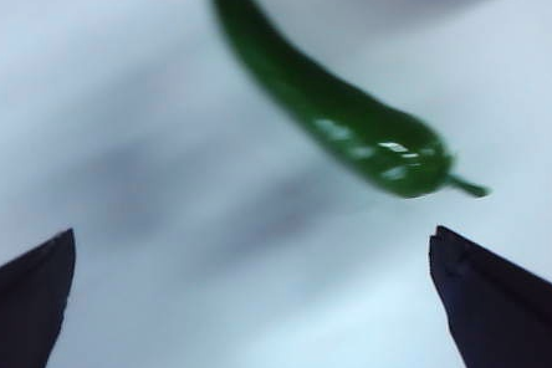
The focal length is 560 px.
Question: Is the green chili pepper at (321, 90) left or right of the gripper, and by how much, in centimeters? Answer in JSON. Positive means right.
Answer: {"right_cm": 2.6}

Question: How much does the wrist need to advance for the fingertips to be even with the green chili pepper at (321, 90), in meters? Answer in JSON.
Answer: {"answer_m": 0.100}

